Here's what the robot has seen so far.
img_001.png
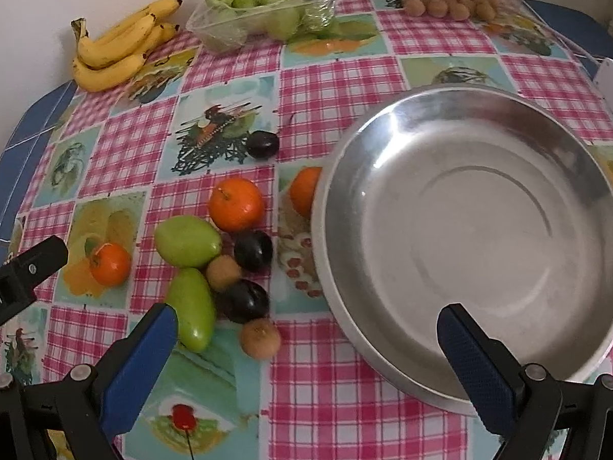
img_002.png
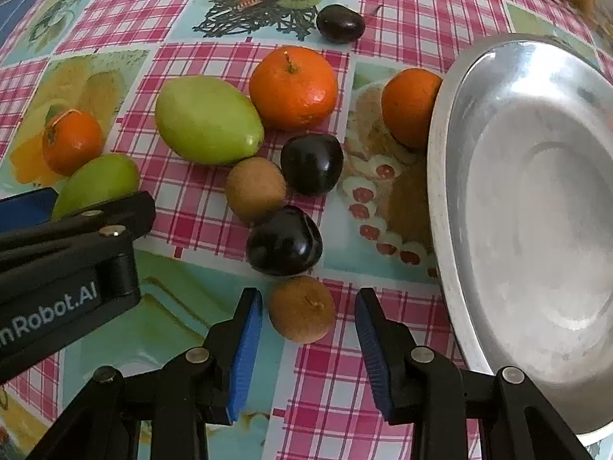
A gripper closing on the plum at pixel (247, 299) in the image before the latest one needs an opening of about 27 mm.
